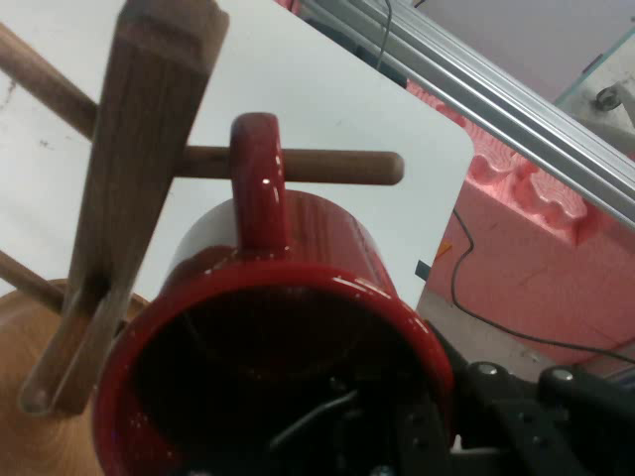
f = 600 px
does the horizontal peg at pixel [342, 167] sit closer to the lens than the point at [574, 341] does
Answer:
yep
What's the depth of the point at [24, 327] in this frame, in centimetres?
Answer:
The point at [24, 327] sits about 37.3 centimetres away.
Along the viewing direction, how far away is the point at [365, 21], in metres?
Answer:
Somewhere near 0.806 metres.
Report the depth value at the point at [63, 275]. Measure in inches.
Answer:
It's about 16.3 inches away.
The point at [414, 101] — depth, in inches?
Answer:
Looks like 25.7 inches.
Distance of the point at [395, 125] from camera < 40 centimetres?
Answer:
nope
